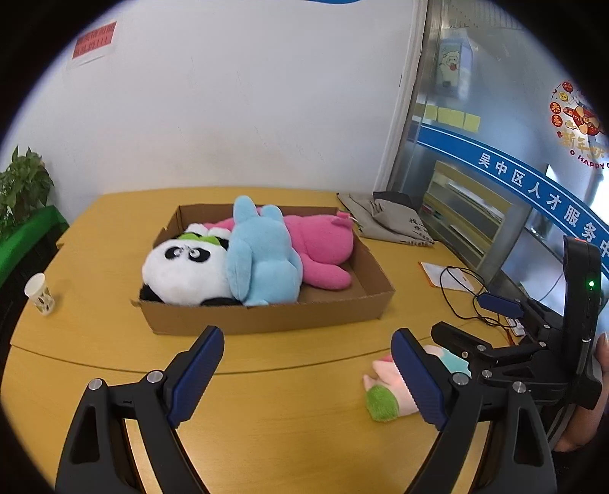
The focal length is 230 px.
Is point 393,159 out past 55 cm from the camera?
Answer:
yes
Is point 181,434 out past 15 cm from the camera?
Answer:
yes
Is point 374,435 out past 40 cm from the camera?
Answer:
no
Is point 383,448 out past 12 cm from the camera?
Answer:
yes
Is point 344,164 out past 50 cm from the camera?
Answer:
yes
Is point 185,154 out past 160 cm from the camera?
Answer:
no
